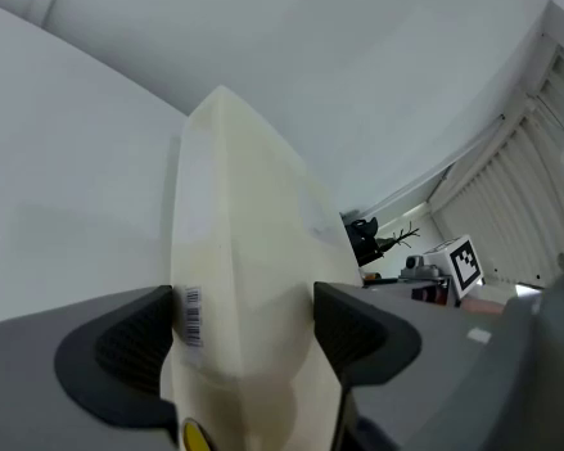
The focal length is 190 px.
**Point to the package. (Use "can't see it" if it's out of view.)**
(239, 240)

